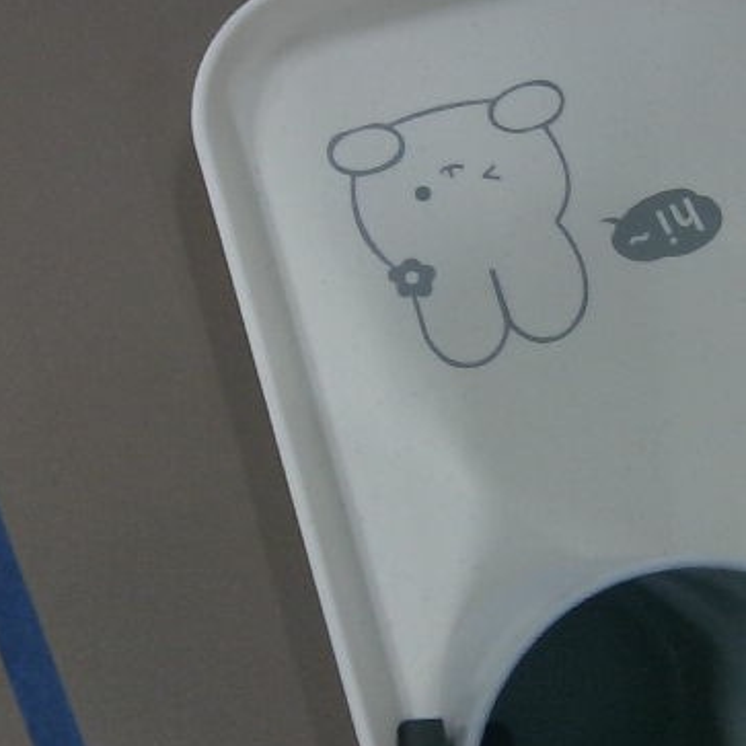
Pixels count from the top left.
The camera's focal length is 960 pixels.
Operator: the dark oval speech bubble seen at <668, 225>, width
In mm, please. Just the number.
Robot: 16
